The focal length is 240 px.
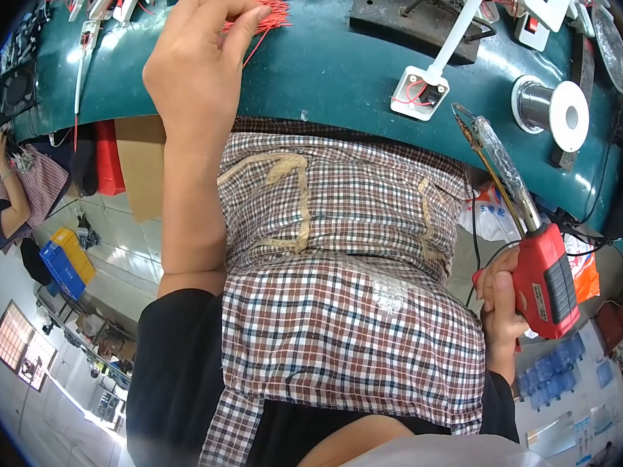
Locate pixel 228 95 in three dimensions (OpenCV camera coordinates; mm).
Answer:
(-57, -92, 136)

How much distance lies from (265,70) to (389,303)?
0.724 feet

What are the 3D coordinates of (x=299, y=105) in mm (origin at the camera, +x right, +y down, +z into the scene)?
(-12, -116, 195)

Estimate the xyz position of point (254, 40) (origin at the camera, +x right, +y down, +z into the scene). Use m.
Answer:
(-0.053, -0.171, 0.158)

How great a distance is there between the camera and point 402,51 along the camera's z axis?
0.152 metres

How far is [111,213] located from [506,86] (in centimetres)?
214.1

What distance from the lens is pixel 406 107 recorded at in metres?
0.173

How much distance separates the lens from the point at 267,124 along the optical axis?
0.292m

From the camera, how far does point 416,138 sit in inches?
7.74

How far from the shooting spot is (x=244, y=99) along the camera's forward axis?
0.195 m

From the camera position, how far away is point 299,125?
283mm

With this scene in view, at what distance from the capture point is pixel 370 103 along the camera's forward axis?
0.186m

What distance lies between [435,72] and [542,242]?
0.447ft

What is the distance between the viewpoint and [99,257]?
5.920ft

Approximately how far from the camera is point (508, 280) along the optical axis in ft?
0.461
